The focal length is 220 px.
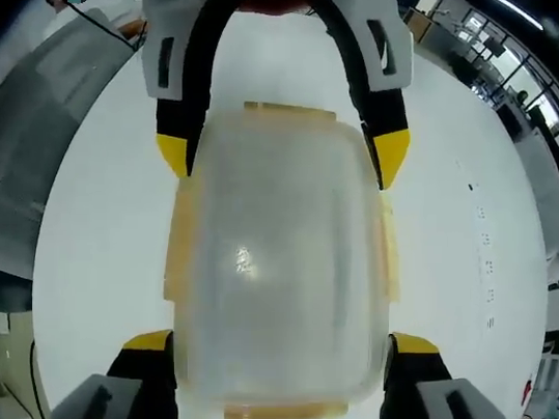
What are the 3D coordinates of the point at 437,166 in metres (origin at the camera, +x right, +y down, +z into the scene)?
(0.218, -0.065, 0.243)

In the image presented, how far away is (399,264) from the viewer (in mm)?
182

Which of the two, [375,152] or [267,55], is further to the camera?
[267,55]

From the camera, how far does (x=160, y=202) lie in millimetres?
174

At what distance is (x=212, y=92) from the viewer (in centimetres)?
23.2

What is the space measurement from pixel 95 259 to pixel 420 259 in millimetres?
319

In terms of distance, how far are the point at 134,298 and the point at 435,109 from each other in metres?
0.52

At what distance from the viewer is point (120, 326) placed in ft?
0.42

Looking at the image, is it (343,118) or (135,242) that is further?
(343,118)

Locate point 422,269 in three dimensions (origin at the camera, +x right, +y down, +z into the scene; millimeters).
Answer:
(148, 58, 185)

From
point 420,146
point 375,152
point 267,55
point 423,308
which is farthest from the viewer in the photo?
point 267,55

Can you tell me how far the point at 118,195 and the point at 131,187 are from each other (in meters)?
0.02

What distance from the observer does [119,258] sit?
0.491ft

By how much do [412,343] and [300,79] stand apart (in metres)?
0.31

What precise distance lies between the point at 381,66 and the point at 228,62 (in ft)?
0.90

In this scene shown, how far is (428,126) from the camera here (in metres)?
0.28

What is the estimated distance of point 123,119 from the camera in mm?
204

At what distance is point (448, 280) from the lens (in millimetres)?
184

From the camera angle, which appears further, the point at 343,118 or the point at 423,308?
the point at 343,118

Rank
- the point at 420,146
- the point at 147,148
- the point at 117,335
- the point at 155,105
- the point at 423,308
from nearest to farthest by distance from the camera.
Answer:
the point at 117,335 < the point at 423,308 < the point at 147,148 < the point at 155,105 < the point at 420,146

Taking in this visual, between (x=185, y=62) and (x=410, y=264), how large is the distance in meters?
0.24

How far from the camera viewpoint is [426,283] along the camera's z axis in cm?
17.9

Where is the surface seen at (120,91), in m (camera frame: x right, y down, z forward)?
(-0.230, -0.181, 0.224)
